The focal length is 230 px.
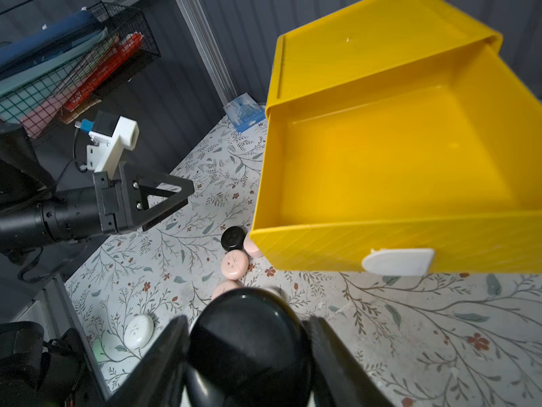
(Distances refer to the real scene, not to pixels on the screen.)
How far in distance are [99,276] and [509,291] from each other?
2.261 ft

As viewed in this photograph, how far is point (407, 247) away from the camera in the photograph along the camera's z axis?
0.496 feet

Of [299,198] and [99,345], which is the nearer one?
[299,198]

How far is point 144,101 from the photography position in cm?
61.4

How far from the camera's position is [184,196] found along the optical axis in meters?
0.26

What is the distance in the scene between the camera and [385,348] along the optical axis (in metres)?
0.28

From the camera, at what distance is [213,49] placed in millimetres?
721

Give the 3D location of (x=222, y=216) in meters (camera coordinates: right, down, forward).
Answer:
(-0.109, 0.027, 0.490)

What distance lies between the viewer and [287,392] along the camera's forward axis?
0.08m

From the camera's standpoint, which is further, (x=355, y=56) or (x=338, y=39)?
(x=338, y=39)

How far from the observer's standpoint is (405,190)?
0.705ft

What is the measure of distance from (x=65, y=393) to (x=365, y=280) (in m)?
0.47

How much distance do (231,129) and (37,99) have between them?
456 mm

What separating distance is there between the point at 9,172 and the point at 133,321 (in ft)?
0.92

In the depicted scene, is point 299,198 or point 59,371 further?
point 59,371

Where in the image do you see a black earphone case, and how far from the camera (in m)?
(245, 337), 0.082 m

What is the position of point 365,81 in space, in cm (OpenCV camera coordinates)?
(8.7, -10.7, 22.1)

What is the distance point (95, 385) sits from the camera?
33.6 centimetres
